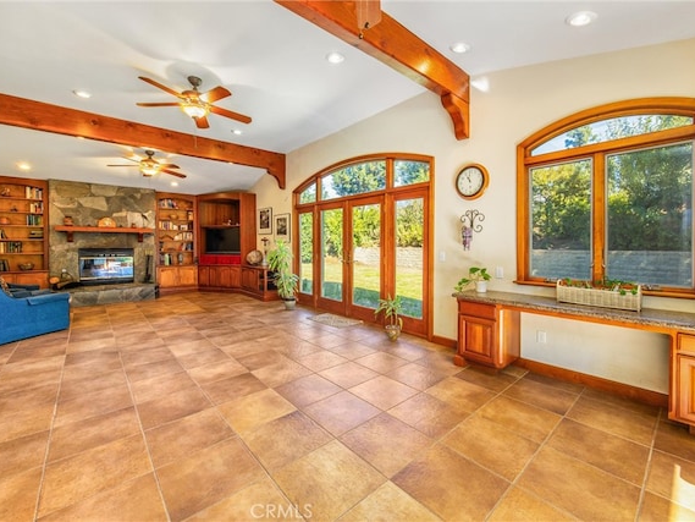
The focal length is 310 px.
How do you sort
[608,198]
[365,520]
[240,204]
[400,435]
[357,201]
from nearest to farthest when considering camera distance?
[365,520], [400,435], [608,198], [357,201], [240,204]

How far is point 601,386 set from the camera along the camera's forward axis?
2.84 m

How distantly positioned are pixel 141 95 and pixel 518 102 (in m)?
4.68

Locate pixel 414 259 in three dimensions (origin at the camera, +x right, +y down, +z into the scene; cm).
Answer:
(98, -2, 450)

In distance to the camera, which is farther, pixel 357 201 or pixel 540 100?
pixel 357 201

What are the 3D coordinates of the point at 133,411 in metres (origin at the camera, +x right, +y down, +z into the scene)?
(-1.72, 1.21, 2.60)

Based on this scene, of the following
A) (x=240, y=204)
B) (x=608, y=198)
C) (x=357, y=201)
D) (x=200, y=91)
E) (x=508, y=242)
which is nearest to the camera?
(x=608, y=198)

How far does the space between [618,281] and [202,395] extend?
382 centimetres

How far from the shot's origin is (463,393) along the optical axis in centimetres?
280

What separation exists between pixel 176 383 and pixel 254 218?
19.3ft

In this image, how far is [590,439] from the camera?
6.96ft

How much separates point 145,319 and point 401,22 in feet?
19.3

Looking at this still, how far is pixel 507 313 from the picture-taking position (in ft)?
10.5

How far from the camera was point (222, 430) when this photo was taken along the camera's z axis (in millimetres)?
2299

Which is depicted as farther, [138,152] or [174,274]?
[174,274]

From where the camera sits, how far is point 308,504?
1.64 meters

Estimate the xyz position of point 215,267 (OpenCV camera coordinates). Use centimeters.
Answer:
(-362, 16, 880)

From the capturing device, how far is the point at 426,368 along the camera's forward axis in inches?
132

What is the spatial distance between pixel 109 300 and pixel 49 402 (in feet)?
17.1

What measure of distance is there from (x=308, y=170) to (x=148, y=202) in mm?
4776

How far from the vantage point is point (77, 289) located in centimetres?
700

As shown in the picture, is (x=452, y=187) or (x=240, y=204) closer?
(x=452, y=187)

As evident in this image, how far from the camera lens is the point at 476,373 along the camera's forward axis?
3.21 m
